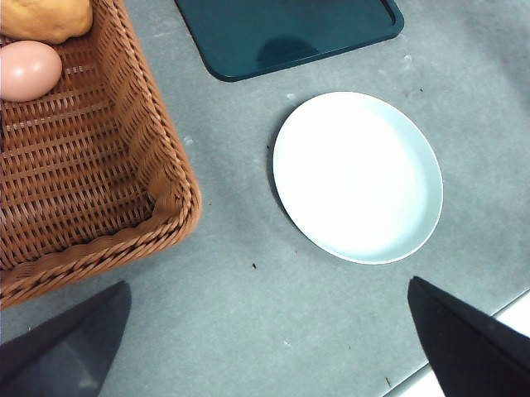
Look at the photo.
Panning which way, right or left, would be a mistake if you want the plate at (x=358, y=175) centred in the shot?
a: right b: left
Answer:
b
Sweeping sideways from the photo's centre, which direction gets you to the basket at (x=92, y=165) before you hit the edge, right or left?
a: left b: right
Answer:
a
